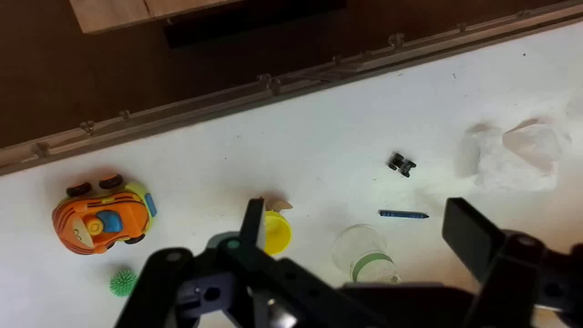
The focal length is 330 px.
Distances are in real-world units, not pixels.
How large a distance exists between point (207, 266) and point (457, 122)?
0.49 meters

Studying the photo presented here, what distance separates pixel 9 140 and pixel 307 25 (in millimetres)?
1200

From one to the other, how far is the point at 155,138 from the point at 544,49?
574 mm

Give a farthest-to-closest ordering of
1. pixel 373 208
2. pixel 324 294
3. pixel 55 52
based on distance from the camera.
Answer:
pixel 55 52
pixel 373 208
pixel 324 294

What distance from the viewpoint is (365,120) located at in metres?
0.49

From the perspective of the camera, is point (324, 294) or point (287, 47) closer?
point (324, 294)

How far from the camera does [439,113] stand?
498 mm

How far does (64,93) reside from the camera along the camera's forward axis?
1230 mm

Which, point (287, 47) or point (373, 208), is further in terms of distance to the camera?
point (287, 47)

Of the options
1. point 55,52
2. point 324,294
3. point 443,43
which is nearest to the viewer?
point 324,294

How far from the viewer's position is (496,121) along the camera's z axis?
1.686 ft

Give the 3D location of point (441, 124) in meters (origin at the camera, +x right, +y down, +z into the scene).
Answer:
(0.222, -0.063, 0.503)

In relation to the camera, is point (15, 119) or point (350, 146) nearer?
point (350, 146)

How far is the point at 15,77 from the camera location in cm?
119.7

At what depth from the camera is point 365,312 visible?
75 mm

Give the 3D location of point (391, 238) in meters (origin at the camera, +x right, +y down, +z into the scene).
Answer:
(0.162, 0.120, 0.552)

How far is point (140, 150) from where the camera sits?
45.7cm

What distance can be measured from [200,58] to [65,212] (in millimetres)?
947

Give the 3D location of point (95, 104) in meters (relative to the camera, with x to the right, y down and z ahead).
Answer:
(-0.743, -0.234, 1.253)

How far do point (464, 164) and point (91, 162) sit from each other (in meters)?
0.55

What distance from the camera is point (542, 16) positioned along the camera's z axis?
1.811 ft

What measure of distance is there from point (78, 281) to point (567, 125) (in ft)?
2.58

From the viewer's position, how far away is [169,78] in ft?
4.10
